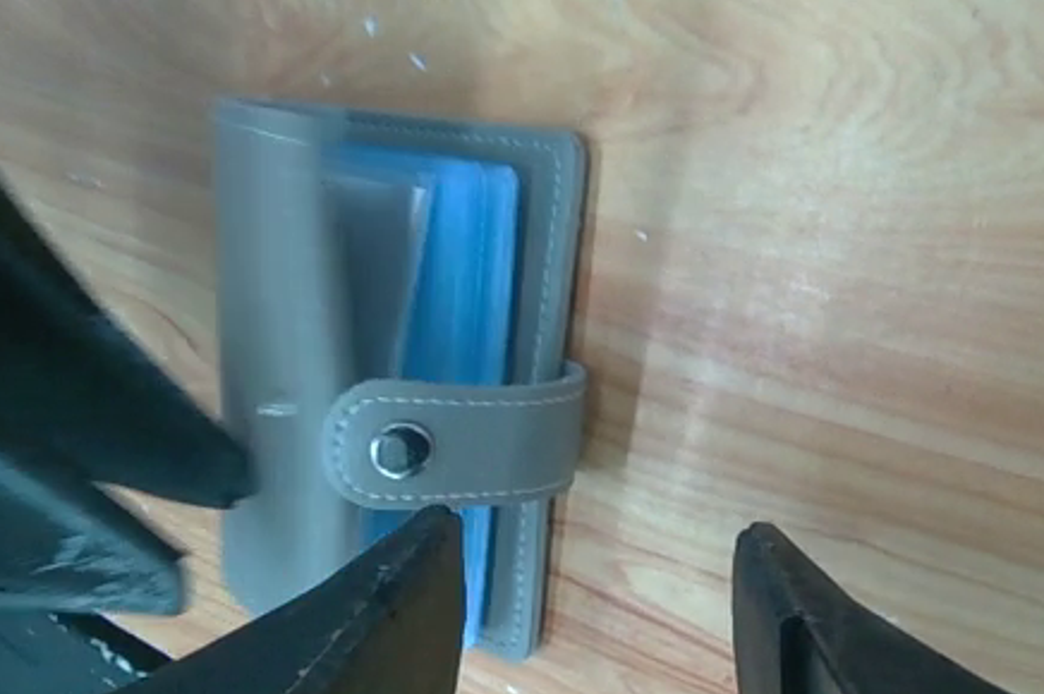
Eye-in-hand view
Looking at the gripper camera image, is the grey strap at <432, 443> narrower than 0.98 centimetres? (yes/no)
Answer: No.
What is the camera-frame offset (left/right, up/down, forward/back) of the grey strap at <432, 443> relative to the card holder at <396, 216>? No need to be exact.
Answer: 1 centimetre to the right; 4 centimetres down; 1 centimetre back.
